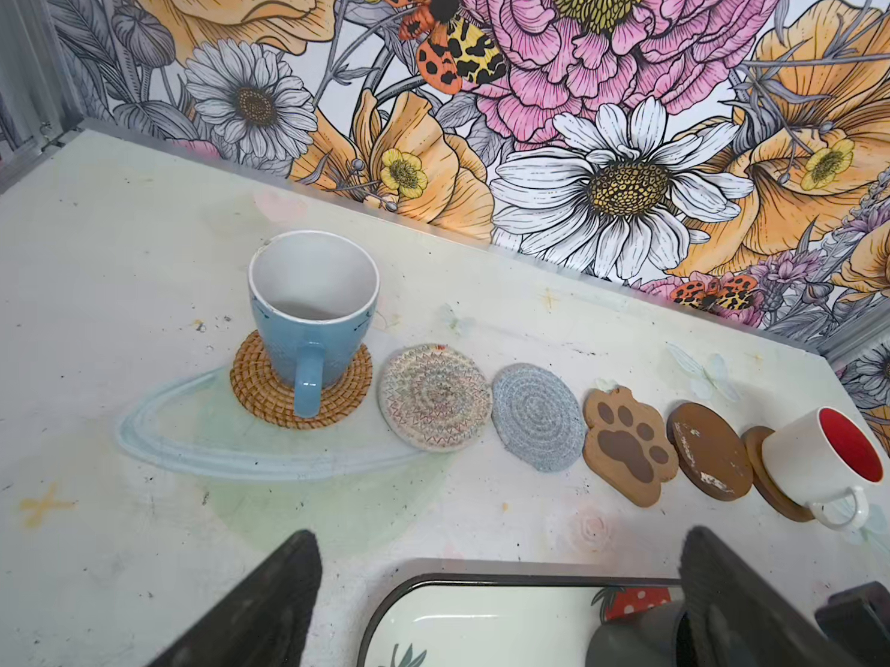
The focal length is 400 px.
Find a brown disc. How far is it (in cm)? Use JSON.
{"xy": [704, 438], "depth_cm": 47.6}
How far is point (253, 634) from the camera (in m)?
0.067
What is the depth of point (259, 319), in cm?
26.1
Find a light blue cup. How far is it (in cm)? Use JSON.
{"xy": [312, 275], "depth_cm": 31.5}
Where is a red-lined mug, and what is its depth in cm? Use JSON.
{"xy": [820, 455], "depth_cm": 42.7}
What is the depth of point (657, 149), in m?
0.497
